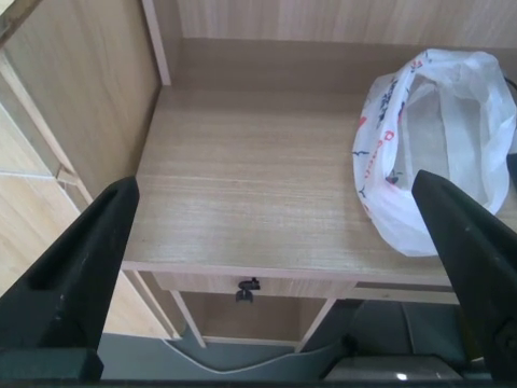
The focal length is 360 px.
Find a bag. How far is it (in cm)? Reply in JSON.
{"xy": [438, 116], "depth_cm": 55.5}
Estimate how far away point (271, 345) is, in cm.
102.5
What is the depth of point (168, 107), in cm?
57.3
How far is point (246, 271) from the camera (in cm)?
42.9
